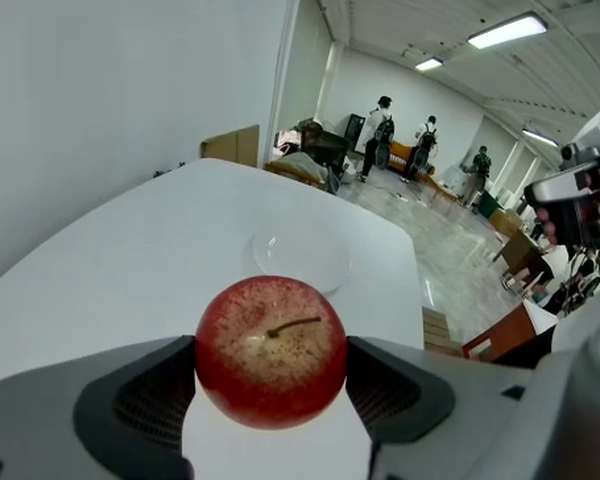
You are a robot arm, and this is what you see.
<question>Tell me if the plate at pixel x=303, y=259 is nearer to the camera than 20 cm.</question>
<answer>No</answer>
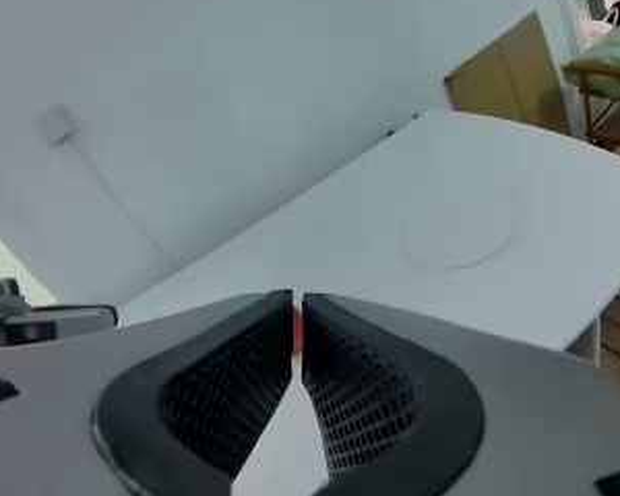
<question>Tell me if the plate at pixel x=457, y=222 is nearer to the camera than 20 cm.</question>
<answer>No</answer>
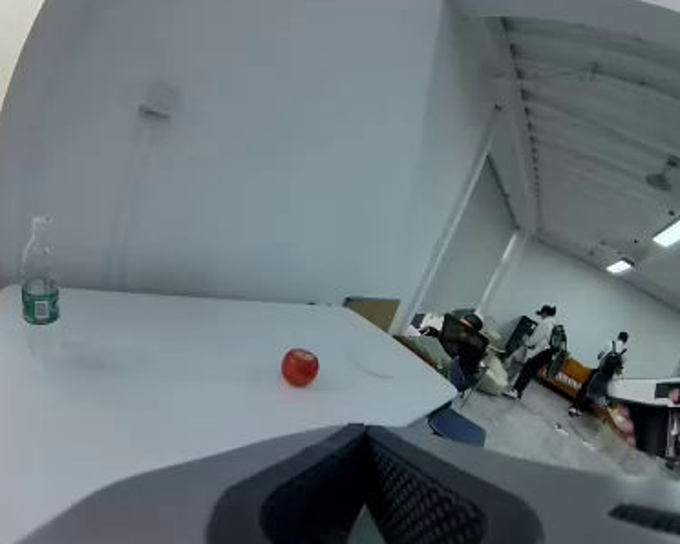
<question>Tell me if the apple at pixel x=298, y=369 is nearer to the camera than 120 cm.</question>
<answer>Yes</answer>
